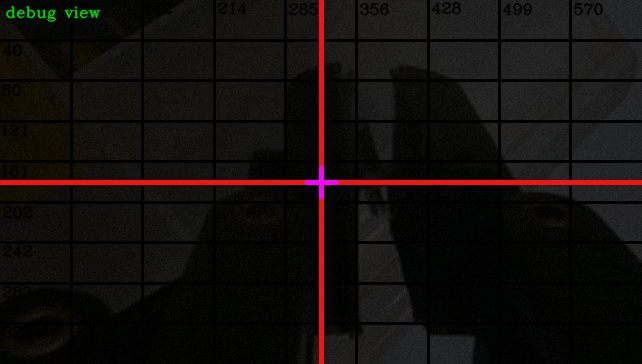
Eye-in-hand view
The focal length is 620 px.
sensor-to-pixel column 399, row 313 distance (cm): 22.7
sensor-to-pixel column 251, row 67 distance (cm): 23.9
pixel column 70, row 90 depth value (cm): 11.8
